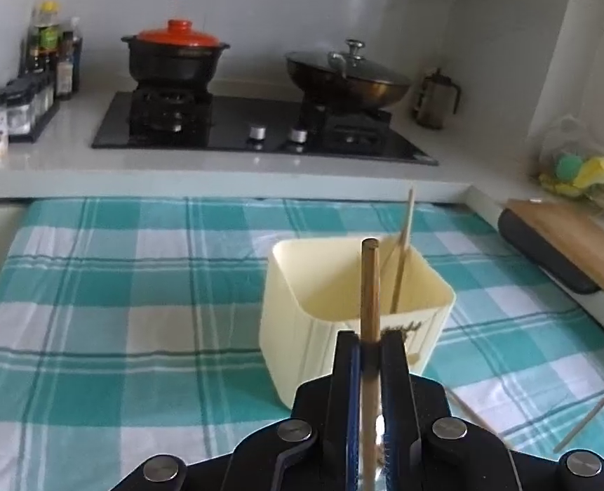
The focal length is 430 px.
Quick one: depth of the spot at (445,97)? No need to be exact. Roughly 125 centimeters.
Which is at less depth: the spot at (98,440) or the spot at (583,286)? Going with the spot at (98,440).
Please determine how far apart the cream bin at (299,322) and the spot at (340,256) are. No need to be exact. My estimate is 13 centimeters.
